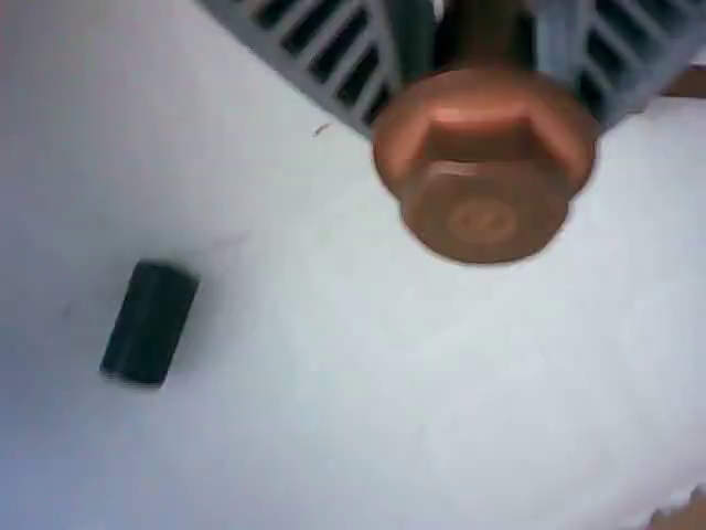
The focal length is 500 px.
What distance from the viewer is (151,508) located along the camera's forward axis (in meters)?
0.313

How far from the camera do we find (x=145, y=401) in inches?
12.98

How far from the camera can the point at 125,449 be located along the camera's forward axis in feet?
1.064

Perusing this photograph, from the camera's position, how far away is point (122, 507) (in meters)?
0.316

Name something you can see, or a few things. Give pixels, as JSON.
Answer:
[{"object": "bolt", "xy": [482, 166]}]

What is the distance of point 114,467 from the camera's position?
32.2 cm

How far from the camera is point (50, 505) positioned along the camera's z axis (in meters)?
0.324
